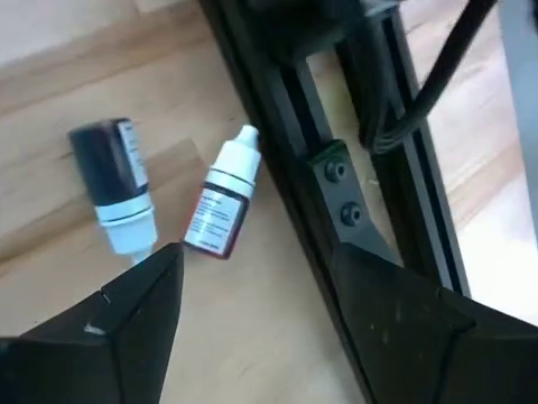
Question: Right or left: which way to slide the gripper toward the black frame rail seen at column 325, row 168? Use a full sentence.
Answer: To line up with the black frame rail seen at column 325, row 168, the gripper must shift right.

Question: How deep is the black frame rail seen at column 325, row 168 relative to the fingertips, in the gripper's pointing direction? No need to be exact. Use a full sentence.
Answer: The forward distance from the fingertips along the gripper's pointing direction to the black frame rail seen at column 325, row 168 is 4 centimetres.

